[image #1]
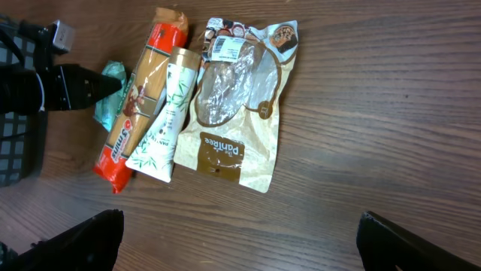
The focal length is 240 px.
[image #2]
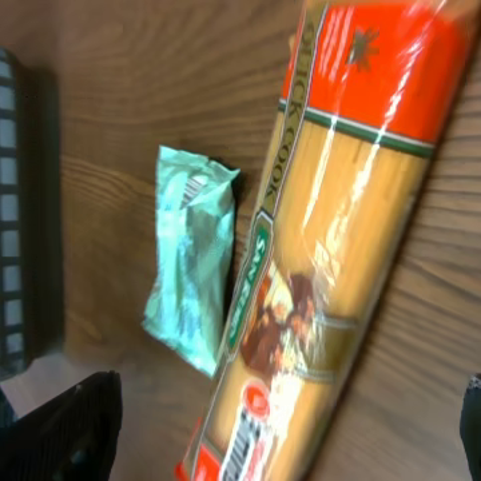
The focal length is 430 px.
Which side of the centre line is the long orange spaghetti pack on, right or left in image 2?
right
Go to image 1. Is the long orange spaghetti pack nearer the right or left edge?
left
